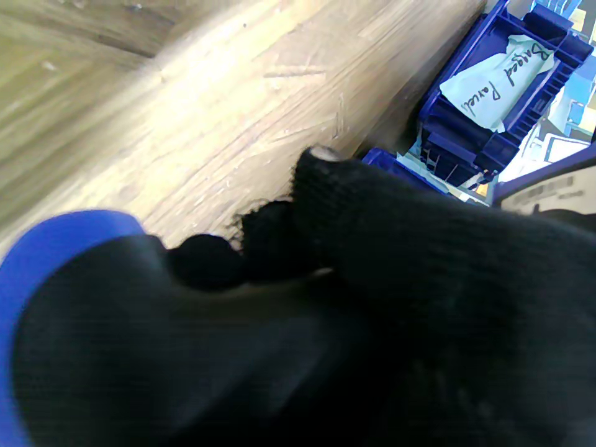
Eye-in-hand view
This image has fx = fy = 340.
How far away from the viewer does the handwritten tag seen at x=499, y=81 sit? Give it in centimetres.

It's about 41.0 cm away.

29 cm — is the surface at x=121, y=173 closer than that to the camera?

Yes

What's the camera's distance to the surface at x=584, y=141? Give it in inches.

The surface at x=584, y=141 sits about 26.5 in away.

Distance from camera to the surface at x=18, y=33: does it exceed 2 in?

Yes

